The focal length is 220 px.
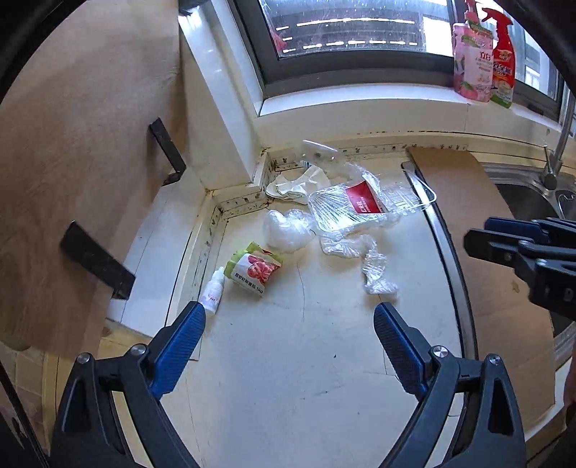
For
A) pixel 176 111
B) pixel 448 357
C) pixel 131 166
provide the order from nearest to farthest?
pixel 448 357 → pixel 131 166 → pixel 176 111

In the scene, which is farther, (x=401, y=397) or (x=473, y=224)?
(x=473, y=224)

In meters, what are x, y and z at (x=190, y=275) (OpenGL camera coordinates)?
(-0.133, -0.044, -0.289)

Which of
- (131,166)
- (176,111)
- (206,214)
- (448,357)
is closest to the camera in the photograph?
(448,357)

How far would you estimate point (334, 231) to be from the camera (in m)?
0.285

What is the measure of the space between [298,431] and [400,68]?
65.6 cm

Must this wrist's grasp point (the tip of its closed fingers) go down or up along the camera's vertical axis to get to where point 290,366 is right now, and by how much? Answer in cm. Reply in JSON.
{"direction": "down", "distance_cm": 10.0}

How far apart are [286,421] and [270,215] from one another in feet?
0.808

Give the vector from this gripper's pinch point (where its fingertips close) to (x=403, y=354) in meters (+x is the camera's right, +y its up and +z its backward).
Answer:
(0.047, -0.010, 0.058)

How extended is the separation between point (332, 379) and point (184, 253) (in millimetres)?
254

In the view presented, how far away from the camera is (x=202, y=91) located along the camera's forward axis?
0.732 feet

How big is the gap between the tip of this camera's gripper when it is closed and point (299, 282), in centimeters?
14.6

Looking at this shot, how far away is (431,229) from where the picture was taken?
26.7cm

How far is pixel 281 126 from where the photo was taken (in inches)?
14.51

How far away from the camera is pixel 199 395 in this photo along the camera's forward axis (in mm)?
214

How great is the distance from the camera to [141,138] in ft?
0.531

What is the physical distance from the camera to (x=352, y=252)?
0.894ft

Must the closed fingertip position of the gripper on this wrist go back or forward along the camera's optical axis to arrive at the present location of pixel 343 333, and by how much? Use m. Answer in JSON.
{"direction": "forward", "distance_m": 0.095}

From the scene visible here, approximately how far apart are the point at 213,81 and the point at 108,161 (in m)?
0.193

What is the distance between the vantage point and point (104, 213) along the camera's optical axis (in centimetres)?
13.1

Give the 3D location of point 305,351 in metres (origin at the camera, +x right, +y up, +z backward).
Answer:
(0.020, -0.118, -0.224)

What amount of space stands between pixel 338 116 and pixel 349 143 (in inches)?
2.24

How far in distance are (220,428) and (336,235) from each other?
289mm

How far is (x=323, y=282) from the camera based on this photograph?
26.7cm

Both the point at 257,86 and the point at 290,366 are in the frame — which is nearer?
the point at 290,366

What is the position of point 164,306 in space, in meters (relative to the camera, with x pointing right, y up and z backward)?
(-0.154, -0.079, -0.242)

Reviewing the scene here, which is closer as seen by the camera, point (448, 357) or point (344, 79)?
point (448, 357)
